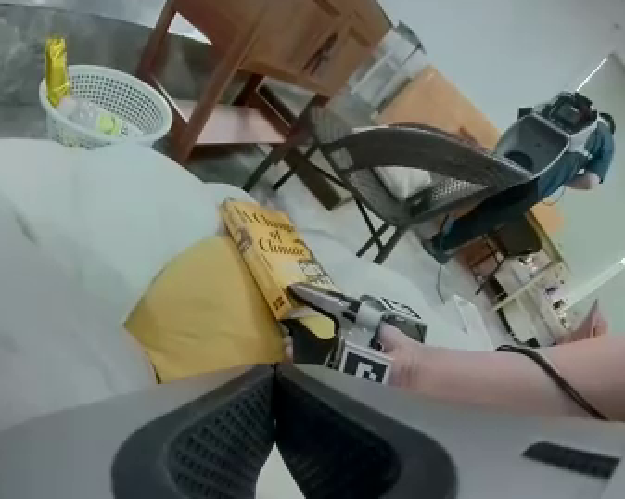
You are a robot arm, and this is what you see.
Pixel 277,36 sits 57.7 cm from the camera.
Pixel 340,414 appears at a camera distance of 7.6 cm.
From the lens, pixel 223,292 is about 38.8 cm away.
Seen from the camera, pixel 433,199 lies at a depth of 72.7 cm.
